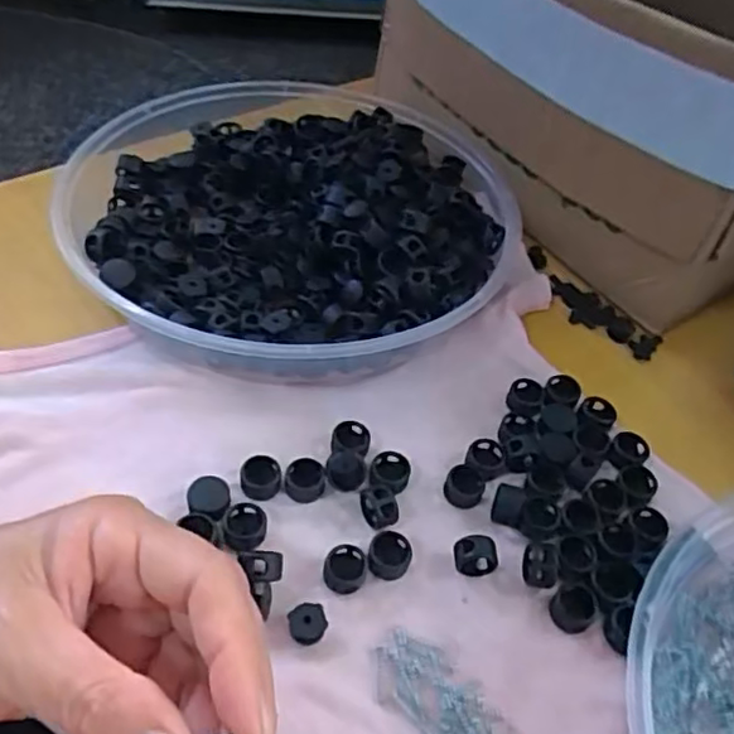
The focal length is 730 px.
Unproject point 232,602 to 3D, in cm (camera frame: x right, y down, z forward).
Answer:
(-3.6, 6.3, 19.5)

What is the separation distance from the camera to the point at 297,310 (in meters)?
0.362

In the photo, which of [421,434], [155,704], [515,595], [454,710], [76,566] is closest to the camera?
[155,704]

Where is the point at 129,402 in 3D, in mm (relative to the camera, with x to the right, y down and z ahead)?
(-107, 16, 330)

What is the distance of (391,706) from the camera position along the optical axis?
259 millimetres

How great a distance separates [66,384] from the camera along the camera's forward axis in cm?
33.2

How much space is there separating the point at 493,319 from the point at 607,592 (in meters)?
0.148

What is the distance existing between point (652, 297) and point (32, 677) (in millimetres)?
333

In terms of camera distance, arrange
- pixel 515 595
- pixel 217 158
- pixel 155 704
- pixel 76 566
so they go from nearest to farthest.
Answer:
pixel 155 704 < pixel 76 566 < pixel 515 595 < pixel 217 158

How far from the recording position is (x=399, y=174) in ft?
1.299

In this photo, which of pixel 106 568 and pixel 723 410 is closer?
pixel 106 568

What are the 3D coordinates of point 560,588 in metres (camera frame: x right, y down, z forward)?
(0.077, 0.088, 0.291)

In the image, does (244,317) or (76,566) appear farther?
(244,317)

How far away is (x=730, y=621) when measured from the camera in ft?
0.945

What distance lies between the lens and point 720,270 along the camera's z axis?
1.210ft

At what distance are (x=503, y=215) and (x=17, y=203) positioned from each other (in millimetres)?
274

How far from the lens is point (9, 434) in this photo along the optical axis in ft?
1.009

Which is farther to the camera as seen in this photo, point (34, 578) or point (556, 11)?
point (556, 11)

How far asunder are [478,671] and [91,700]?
0.475 feet

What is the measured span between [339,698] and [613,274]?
0.260 m

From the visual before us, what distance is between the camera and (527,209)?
16.53 inches

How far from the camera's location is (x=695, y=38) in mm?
303

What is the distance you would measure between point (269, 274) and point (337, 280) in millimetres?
37
